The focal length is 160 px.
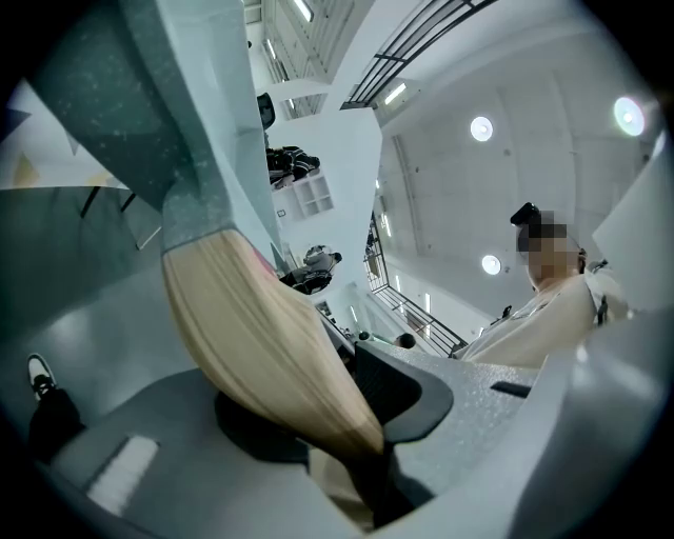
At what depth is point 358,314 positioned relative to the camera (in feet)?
18.628

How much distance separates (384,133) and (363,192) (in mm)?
3472

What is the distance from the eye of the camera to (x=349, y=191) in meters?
3.275

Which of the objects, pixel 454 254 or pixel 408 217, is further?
pixel 408 217

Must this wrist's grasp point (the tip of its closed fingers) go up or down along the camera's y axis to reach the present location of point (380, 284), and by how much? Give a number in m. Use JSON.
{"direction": "down", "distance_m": 0.644}

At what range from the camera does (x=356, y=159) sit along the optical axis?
3.109 m

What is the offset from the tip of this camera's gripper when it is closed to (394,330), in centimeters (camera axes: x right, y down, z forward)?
(167.9, 176.3, 422.3)

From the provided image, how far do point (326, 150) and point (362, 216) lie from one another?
5.427ft

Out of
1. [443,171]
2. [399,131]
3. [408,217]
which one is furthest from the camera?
[408,217]

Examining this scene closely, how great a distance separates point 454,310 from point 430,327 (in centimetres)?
109.6

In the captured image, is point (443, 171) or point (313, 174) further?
point (443, 171)

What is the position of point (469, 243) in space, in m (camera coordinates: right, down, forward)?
(3.984, -0.733, 3.961)

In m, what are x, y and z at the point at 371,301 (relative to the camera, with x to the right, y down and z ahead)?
(1.194, 1.162, 5.359)

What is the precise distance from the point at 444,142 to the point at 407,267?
16.219ft

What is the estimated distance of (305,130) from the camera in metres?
2.617

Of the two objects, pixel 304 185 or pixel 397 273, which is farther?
pixel 397 273

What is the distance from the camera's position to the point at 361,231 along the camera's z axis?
375.4 centimetres

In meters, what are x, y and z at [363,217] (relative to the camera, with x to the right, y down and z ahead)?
(0.641, -1.195, 3.622)

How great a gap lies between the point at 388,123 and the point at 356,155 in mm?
2455

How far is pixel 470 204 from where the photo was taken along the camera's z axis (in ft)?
11.557

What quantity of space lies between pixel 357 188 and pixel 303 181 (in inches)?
47.23

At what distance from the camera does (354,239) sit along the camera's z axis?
3792 mm

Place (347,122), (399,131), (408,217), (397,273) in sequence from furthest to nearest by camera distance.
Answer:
(397,273) → (408,217) → (399,131) → (347,122)

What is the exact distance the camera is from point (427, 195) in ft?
15.812

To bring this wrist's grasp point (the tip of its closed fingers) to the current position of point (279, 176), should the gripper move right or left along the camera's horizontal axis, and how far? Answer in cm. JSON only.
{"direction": "left", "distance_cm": 71.2}

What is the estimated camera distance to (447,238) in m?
4.689

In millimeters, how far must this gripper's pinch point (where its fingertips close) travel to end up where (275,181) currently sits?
2259
